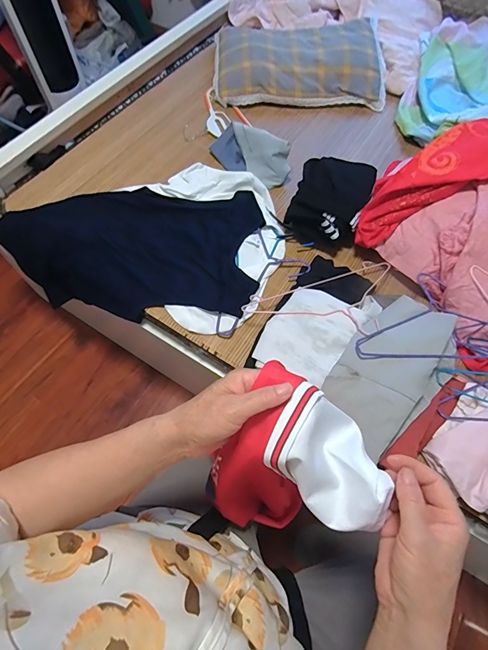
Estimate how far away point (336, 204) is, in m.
0.832
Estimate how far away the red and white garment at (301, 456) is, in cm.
42.8
